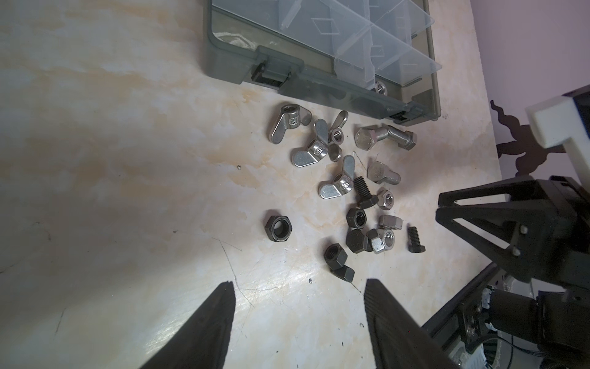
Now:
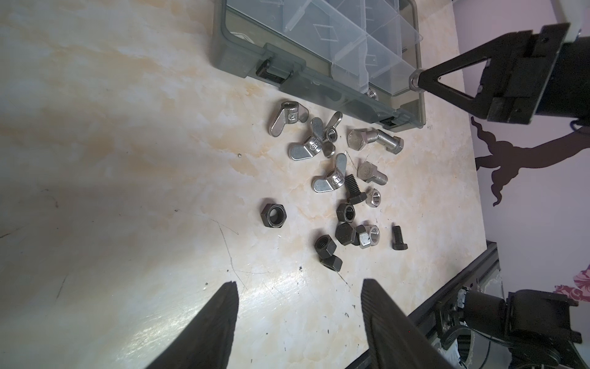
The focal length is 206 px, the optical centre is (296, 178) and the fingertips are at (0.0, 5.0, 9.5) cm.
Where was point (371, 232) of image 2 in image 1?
[385, 236]
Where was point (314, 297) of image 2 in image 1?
[326, 310]
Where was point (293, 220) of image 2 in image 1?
[300, 230]
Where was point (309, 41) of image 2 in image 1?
[309, 37]
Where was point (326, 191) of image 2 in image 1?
[334, 196]
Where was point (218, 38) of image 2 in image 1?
[207, 46]
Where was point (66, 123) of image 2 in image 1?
[54, 151]
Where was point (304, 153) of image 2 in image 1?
[308, 158]
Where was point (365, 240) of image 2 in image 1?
[378, 246]
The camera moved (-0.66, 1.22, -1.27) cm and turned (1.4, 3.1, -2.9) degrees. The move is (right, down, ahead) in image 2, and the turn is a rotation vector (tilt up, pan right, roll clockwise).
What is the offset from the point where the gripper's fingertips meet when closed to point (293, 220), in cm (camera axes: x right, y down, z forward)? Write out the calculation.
Same point in image 1: (300, 230)
Lens distortion: small
Without the rotation = (300, 230) rotated by (-1.4, -3.1, 2.9) degrees = (286, 235)
Shift in y = 235 − 220 = 15 px
Pixels from centre = 235 − 178 = 57 px
Depth = (focal length × move down − pixels from centre × move ahead) / shift = (206 × 1.22 − 57 × (-1.27)) / 15 = (251.32 − (-72.39)) / 15 = 323.71 / 15 = 21.6 cm
Right of the camera ≈ -0.3 cm
Down from the camera ≈ 4.1 cm
From the fingertips = (right, down, depth) − fingertips = (-0.3, 4.1, 21.6) − (0.0, 5.0, 9.5) = (-0.3, -0.9, 12.1) cm
Between the fingers? no
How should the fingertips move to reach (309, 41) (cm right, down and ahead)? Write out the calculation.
Same point in image 1: (309, 37)
Lens distortion: small
Without the rotation = (309, 37) rotated by (-1.4, -3.1, 2.9) degrees = (305, 45)
Shift in x = 305 − 309 = -4 px, too small to triangulate
Depth ≈ 23.1 cm
Right of the camera ≈ 1.5 cm
Down from the camera ≈ -14.4 cm
From the fingertips = (right, down, depth) − fingertips = (1.5, -14.4, 23.1) − (0.0, 5.0, 9.5) = (1.5, -19.4, 13.6) cm
Between the fingers? no
